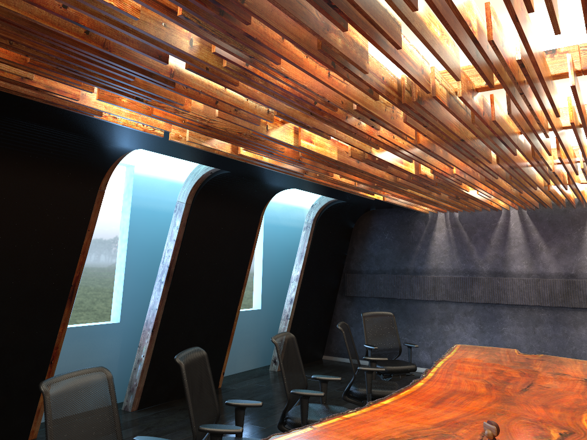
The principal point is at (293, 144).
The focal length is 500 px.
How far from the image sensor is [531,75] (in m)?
2.88

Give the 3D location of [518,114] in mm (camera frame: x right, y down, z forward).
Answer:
(1676, -222, 3745)

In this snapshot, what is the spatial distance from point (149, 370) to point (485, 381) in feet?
13.7

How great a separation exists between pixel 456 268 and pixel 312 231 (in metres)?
2.77

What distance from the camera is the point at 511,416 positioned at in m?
3.67

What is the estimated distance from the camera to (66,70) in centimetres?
288

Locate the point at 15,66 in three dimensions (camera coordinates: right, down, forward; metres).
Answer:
(-1.57, -0.44, 2.83)

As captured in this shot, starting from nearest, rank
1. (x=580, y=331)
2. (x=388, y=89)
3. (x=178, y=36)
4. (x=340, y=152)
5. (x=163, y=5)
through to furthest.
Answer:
(x=163, y=5), (x=178, y=36), (x=388, y=89), (x=340, y=152), (x=580, y=331)

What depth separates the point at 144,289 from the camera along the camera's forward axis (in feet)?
24.4

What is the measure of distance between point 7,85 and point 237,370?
7286 millimetres

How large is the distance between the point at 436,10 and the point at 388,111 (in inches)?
67.1

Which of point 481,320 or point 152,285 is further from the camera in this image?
point 481,320

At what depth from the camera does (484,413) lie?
3.72 m

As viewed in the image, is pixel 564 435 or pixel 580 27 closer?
pixel 564 435

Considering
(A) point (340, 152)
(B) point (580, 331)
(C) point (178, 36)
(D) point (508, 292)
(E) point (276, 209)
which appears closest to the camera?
(C) point (178, 36)

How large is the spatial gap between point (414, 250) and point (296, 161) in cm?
557

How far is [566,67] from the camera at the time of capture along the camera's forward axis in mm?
3228

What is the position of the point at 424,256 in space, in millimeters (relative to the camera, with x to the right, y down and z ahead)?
(2548, 2175, 9778)

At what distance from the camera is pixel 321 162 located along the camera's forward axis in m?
5.27

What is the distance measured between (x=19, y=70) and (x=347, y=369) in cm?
842

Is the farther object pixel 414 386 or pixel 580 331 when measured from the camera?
pixel 580 331

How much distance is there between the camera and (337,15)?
2.25 meters

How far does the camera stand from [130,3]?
223 centimetres
